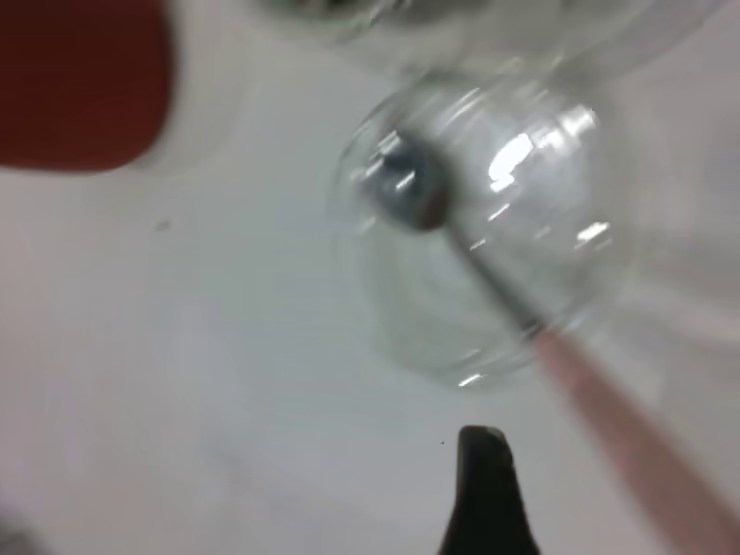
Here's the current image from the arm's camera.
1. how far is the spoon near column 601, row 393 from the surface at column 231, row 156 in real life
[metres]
0.174
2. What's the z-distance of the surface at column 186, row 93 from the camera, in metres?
0.304
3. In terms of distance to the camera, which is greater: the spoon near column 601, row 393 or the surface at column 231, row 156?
surface at column 231, row 156
